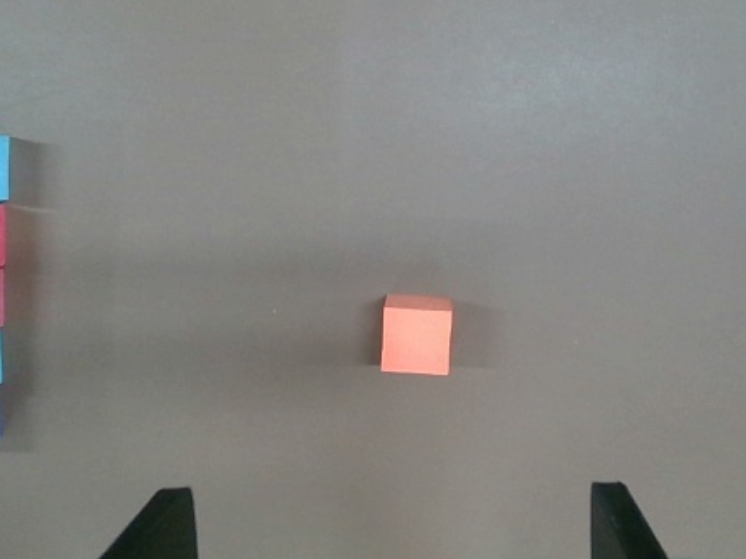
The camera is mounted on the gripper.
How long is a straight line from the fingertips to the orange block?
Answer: 44.0 centimeters.
